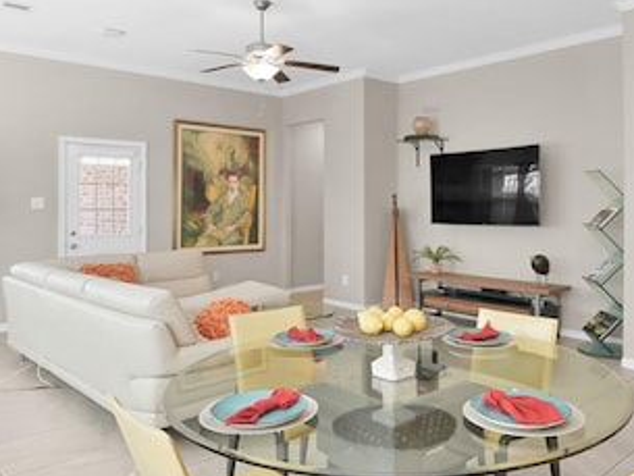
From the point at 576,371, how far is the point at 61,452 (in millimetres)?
2568

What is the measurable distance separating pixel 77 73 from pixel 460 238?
4.35 metres

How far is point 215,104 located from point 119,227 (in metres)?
1.83

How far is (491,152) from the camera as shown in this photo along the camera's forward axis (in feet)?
18.4

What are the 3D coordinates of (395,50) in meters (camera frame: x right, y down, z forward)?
(0.81, -1.87, 5.60)

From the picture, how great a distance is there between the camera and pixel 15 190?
5924 mm

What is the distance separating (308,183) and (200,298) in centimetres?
362

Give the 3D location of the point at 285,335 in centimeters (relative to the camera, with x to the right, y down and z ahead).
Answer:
(-11, 38, 232)

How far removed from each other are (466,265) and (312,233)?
2935 mm

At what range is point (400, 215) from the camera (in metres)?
6.75

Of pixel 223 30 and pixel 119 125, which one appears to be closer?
pixel 223 30

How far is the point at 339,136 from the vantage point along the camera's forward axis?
6807 millimetres

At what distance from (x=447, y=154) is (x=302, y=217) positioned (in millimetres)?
2868

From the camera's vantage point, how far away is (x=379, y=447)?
1425 mm

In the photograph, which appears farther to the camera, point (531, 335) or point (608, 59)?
point (608, 59)

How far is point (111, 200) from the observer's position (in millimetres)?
6483

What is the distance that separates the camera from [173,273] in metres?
5.84

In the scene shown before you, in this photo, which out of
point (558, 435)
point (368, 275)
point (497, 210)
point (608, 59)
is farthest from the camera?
point (368, 275)

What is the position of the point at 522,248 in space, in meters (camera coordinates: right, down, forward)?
(2.07, 0.10, 5.55)

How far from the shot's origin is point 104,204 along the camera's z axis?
645 cm

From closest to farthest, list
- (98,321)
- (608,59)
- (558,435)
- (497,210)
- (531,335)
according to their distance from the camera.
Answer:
(558,435), (531,335), (98,321), (608,59), (497,210)

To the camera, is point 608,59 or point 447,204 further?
point 447,204

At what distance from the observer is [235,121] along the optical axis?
7284 mm
